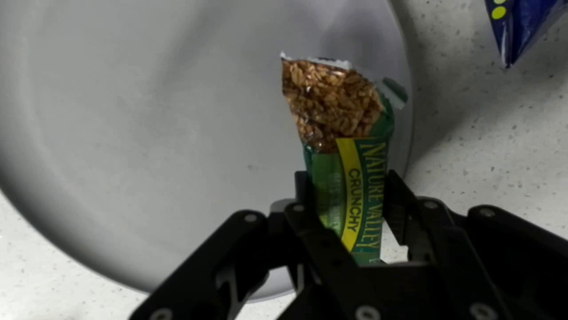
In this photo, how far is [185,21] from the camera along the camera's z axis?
0.176 metres

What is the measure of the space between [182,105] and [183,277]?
129 millimetres

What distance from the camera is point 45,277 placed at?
26.7cm

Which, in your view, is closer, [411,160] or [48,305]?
[411,160]

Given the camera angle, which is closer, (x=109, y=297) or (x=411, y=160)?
(x=411, y=160)

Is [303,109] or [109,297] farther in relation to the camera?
[109,297]

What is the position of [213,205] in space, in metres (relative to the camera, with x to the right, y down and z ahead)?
(-0.051, 0.034, 0.224)

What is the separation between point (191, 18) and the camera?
175 millimetres

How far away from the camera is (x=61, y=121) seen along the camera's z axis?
8.08 inches

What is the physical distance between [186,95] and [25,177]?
0.127 meters

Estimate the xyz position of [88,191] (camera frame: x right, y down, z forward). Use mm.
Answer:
(-138, 25, 225)

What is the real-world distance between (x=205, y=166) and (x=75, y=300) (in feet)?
0.603

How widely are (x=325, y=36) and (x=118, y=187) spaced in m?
0.168

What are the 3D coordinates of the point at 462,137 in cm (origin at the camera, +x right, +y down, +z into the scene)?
(10.6, -1.1, 19.7)

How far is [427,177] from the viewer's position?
0.686 feet

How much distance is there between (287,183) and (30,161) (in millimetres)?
170

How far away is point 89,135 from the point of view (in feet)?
0.682

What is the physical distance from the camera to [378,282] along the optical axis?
0.288ft

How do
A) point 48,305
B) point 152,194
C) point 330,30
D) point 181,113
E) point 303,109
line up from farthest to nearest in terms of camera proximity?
point 48,305 → point 152,194 → point 181,113 → point 330,30 → point 303,109

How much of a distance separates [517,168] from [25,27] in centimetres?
30.2

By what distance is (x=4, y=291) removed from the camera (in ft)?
0.910

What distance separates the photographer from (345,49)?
175mm

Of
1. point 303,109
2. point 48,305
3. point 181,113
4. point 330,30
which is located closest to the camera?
point 303,109
